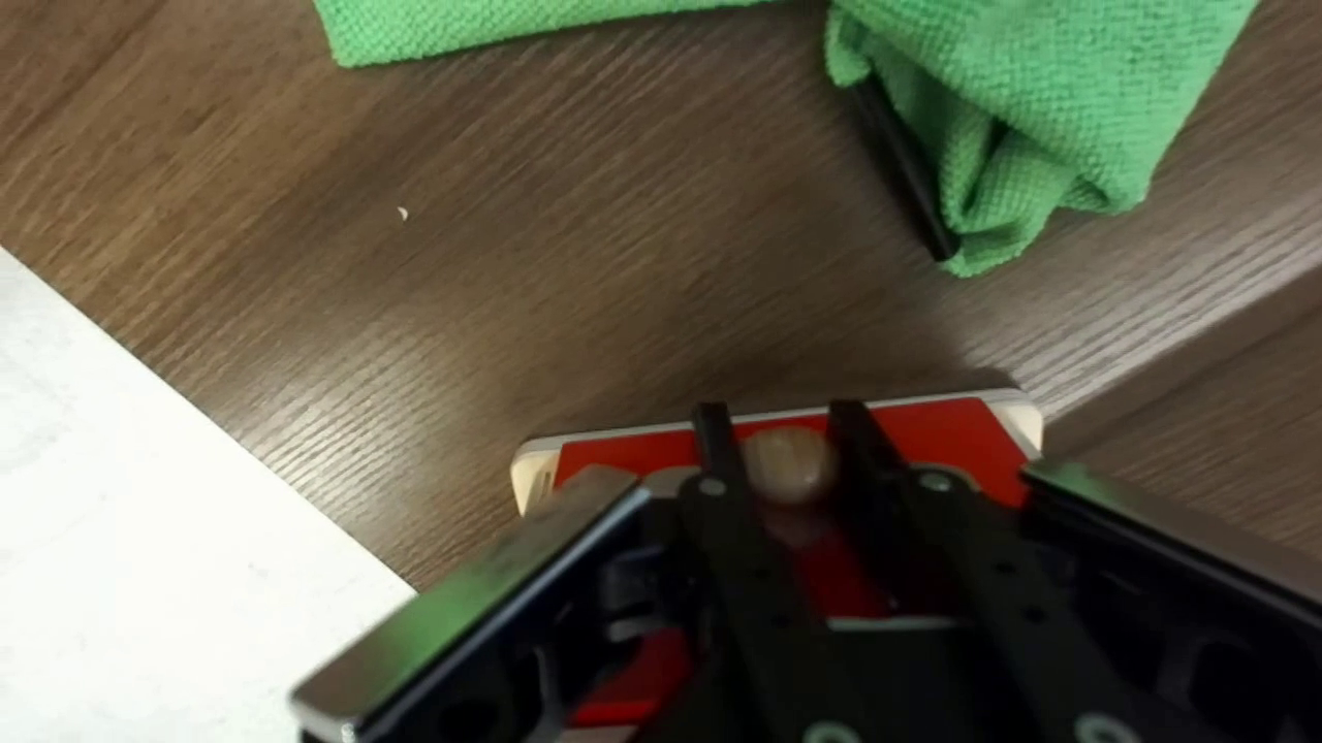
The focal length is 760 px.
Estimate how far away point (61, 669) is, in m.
1.331
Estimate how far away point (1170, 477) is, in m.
0.220
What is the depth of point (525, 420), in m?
0.220
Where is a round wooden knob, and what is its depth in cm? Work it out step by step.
Location: (791, 460)
Opposite edges: (783, 426), (802, 504)
Apparent size = sqrt((802 - 783)^2 + (504 - 426)^2) = 80 px
Real size ≈ 1.8 cm
Depth = focal length * real size / apparent size = 760 * 1.8 / 80 = 17.1 cm
